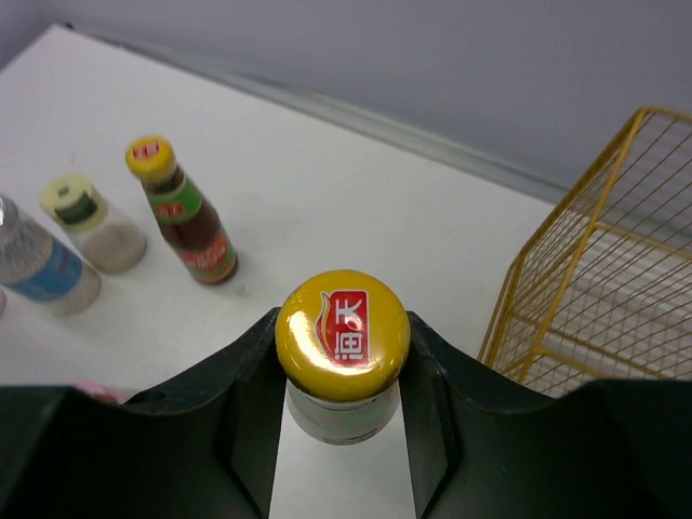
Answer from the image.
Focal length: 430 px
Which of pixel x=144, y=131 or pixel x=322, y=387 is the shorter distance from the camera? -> pixel x=322, y=387
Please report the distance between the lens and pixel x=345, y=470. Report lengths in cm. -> approx. 38.2 cm
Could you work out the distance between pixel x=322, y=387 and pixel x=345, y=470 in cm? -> approx. 32.3 cm
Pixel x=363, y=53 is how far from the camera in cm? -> approx. 50.3 cm
